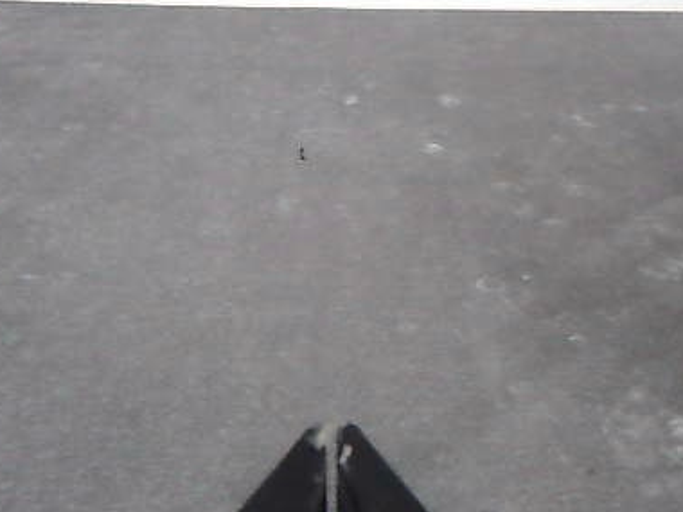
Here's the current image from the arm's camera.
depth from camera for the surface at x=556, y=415 Roughly 30.5 cm from the viewpoint.
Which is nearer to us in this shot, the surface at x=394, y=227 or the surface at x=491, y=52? Going with the surface at x=394, y=227.
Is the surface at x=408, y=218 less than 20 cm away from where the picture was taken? no
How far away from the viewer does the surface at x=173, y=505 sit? Maybe 26.5 cm.
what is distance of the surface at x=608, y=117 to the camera It's roughly 53.0 cm from the lens.
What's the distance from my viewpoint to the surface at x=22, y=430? I'd estimate 29.3 cm.
